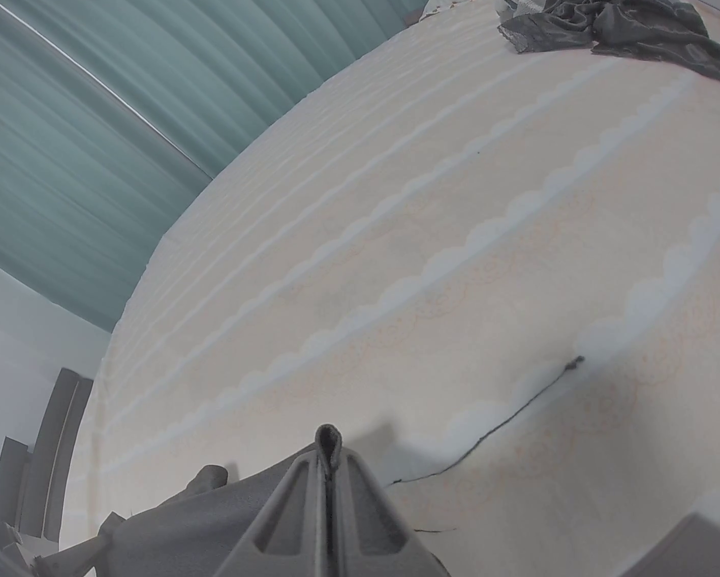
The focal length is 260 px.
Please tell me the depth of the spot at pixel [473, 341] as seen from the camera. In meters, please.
0.107 m
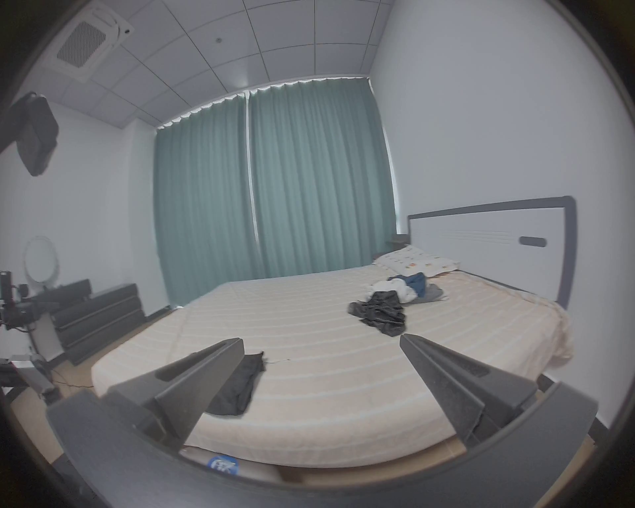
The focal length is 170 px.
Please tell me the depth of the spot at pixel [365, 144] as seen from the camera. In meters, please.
1.810 m
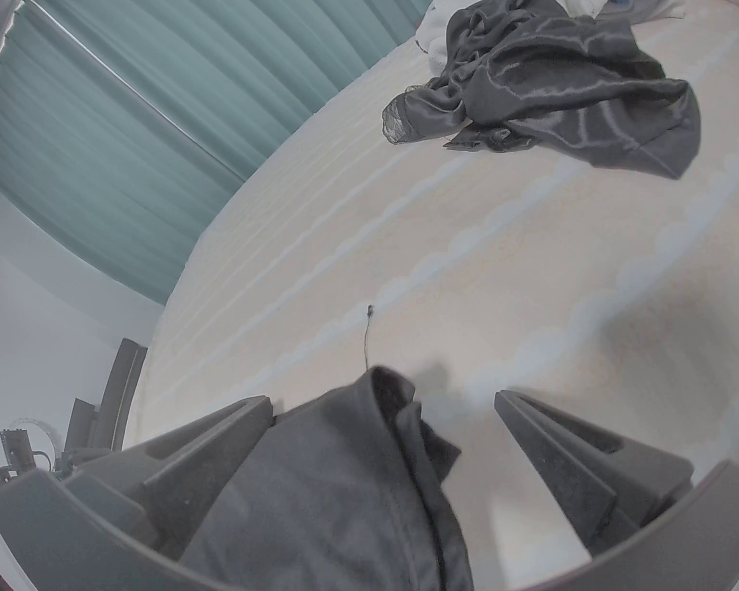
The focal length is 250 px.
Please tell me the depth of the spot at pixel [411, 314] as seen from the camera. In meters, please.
0.148 m
